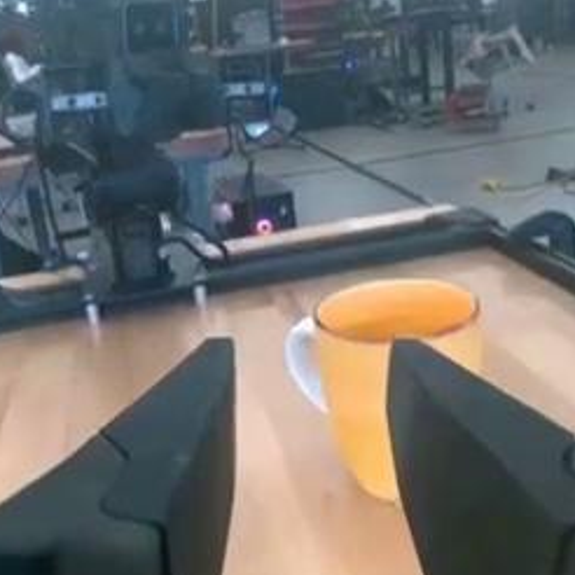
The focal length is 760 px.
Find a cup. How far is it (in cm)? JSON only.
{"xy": [372, 314], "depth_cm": 43.1}
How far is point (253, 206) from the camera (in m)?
3.234
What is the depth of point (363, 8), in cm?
490.6
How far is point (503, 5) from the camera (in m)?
4.918
